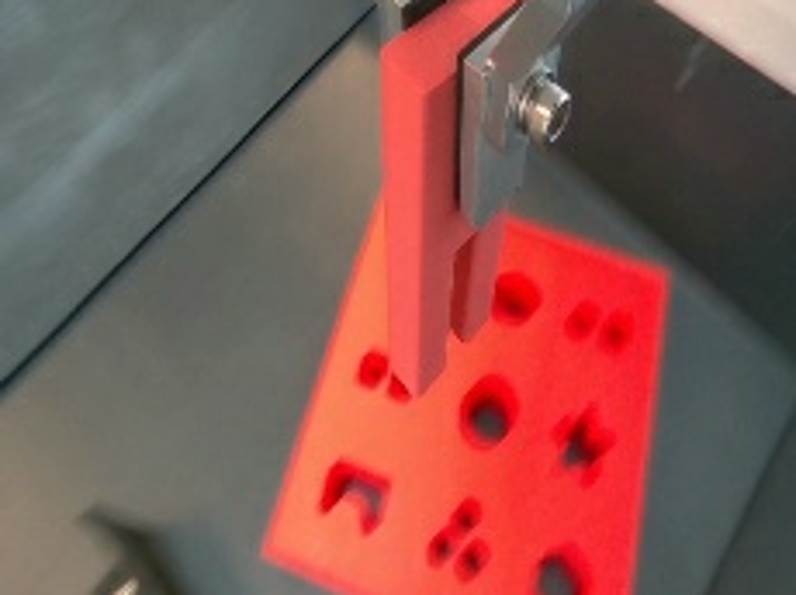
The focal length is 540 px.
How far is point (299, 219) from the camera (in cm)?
50.1
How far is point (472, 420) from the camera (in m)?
0.414
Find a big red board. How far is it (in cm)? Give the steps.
Pixel: (493, 513)
Endpoints: (316, 385), (641, 494)
Size in the image = √((641 - 316)² + (494 - 385)²) = 343 px
Physical size ≈ 23.1 cm
Distance from the camera = focal length · physical size / size in the image = 540 · 23.1 / 343 = 36.4 cm
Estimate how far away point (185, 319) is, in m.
0.472
